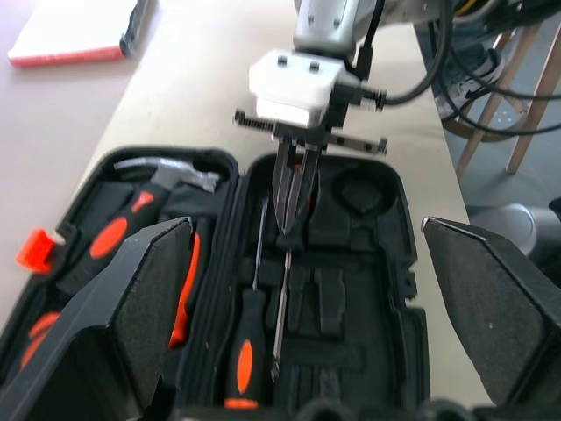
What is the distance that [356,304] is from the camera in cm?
23.9

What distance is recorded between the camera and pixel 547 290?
0.063 meters

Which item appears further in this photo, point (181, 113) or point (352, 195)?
point (181, 113)

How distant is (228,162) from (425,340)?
20.3cm

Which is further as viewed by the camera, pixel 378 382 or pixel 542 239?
pixel 542 239

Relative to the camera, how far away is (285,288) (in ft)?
0.796

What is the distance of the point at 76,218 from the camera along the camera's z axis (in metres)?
0.274

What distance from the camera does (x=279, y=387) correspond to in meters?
0.210

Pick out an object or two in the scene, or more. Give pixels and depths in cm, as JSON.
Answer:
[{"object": "screwdriver", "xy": [282, 289], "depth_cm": 24.2}]

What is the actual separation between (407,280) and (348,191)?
0.287 feet

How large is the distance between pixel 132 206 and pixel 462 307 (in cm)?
25.3

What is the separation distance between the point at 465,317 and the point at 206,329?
17.2cm

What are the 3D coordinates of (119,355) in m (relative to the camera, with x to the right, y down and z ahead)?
(-0.029, 0.025, 0.062)

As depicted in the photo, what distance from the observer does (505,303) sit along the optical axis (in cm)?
6.8

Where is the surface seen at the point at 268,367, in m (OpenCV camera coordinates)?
(-0.007, 0.095, 0.216)

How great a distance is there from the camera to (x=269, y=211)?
0.283 meters

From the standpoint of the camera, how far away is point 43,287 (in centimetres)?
24.0

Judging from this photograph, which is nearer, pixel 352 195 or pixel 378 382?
pixel 378 382
